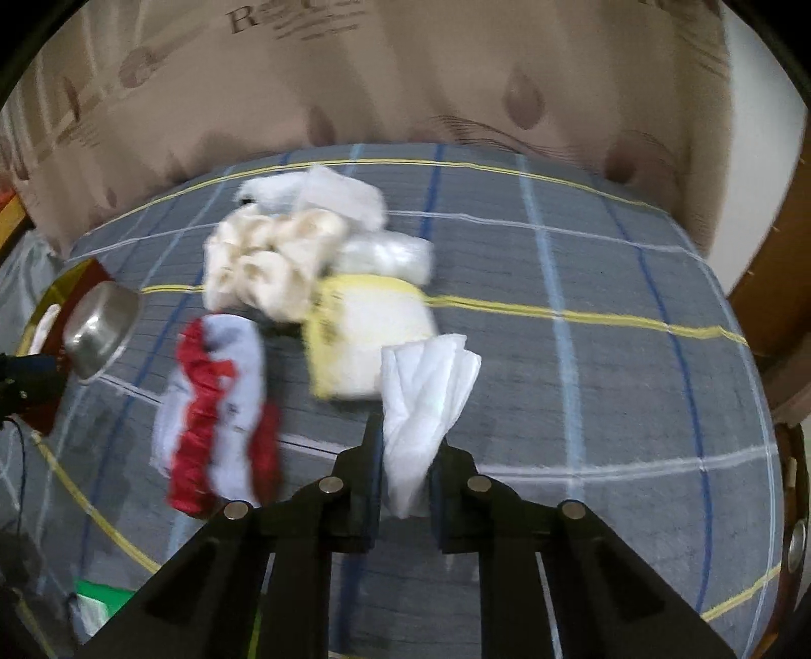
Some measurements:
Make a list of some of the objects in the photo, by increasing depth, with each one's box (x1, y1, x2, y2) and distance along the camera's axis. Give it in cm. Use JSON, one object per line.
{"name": "red and white cloth", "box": [151, 314, 280, 517], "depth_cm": 13.7}
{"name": "cream ruffled cloth", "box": [203, 204, 349, 322], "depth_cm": 15.5}

